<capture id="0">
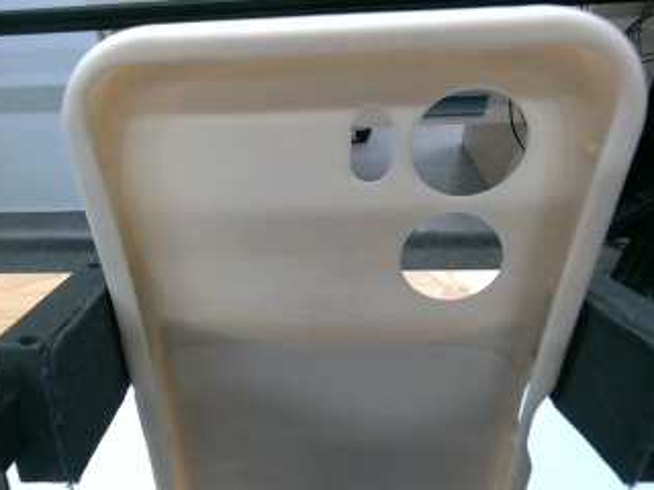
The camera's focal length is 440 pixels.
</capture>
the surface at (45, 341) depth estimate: 5.9 cm
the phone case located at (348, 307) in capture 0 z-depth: 7.8 cm
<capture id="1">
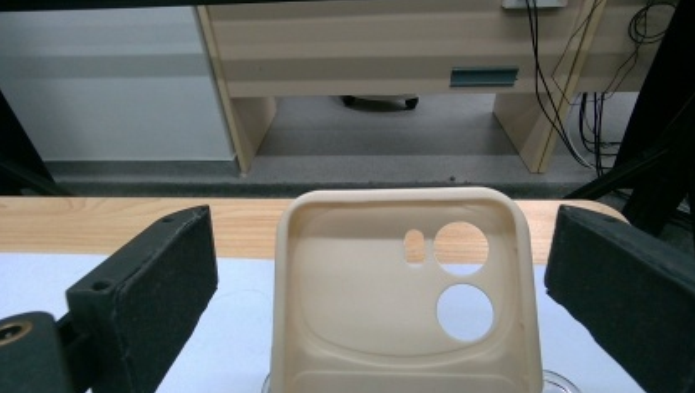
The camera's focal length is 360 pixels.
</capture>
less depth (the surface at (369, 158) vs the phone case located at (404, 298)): the phone case located at (404, 298)
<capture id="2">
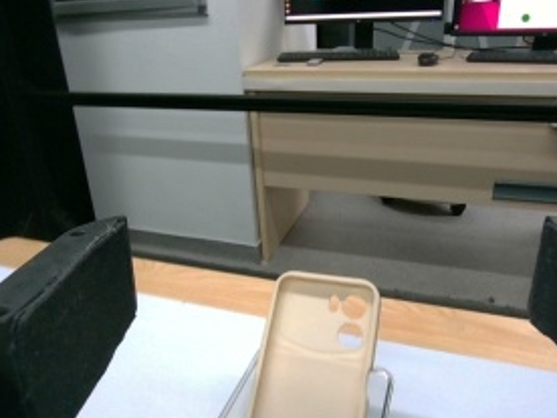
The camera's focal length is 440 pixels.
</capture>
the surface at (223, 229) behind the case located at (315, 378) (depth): 145.2 cm
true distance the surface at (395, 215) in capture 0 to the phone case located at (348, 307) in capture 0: 1.8 cm
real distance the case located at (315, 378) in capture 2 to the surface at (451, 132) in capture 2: 118.9 cm
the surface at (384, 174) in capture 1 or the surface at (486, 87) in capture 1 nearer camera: the surface at (486, 87) in capture 1
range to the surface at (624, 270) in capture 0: 119.5 cm
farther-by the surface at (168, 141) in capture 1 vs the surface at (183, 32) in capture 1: 25.0 cm
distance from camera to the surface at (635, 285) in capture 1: 7.1 cm
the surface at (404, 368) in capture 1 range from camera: 11.8 cm
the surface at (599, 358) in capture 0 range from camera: 7.6 cm
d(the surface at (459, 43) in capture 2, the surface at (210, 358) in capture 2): 163.3 cm
